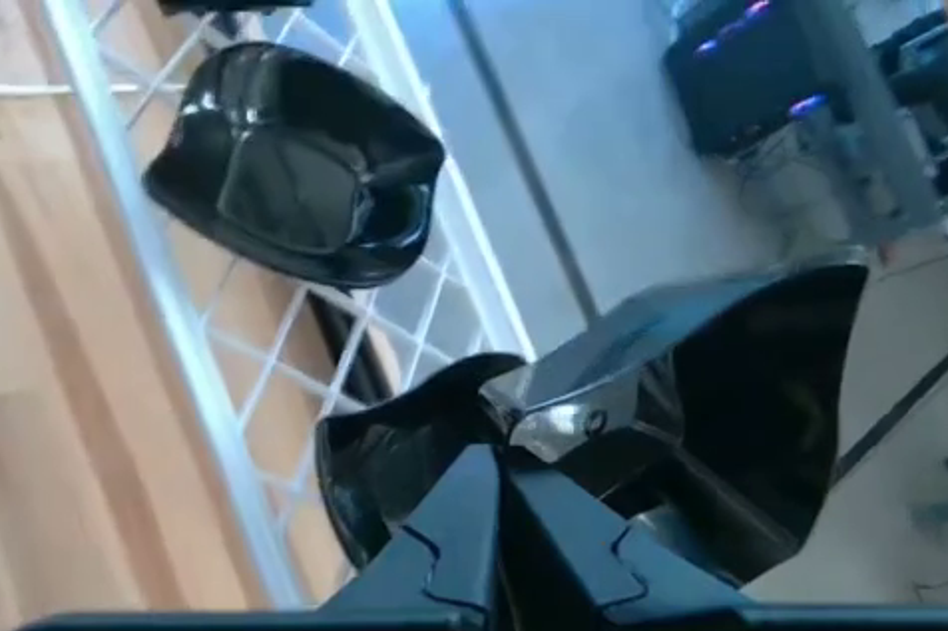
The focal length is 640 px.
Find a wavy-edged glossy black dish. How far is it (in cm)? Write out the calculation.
Pixel: (295, 168)
Endpoints: (180, 109), (428, 227)
Apparent size = sqrt((428 - 180)^2 + (227 - 109)^2) = 275 px
Actual size ≈ 8.7 cm
Depth = focal length * actual size / apparent size = 640 * 8.7 / 275 = 20.2 cm
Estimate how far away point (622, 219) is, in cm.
230.2
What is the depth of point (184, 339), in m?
0.190
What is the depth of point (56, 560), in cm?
28.4
